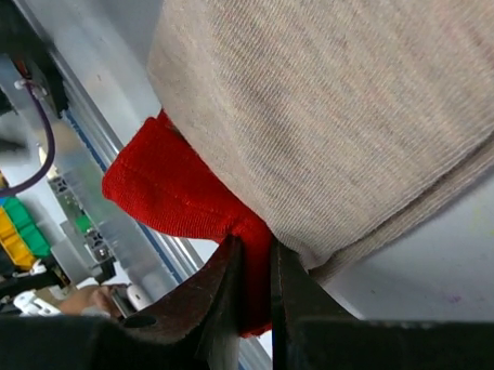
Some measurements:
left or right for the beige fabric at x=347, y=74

right

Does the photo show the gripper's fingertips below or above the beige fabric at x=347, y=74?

below

